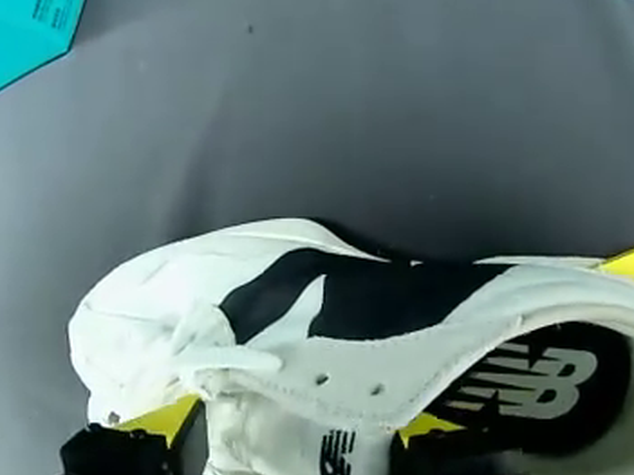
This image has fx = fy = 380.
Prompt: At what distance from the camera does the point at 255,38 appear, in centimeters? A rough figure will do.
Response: 20 centimeters

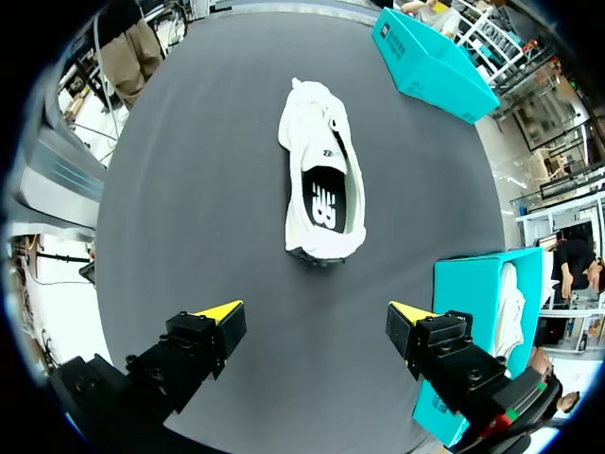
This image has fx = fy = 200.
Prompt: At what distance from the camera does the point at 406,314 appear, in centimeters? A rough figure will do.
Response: 9 centimeters

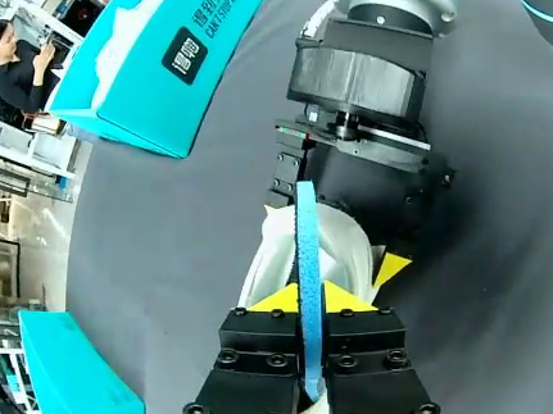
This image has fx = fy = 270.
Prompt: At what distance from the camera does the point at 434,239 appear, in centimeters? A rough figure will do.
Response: 20 centimeters

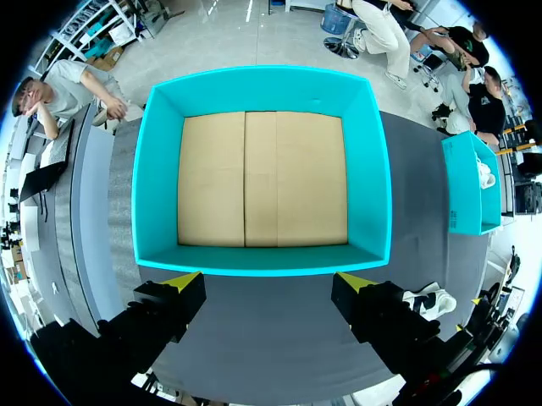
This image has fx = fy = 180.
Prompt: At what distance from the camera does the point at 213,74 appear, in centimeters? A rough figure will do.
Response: 21 centimeters

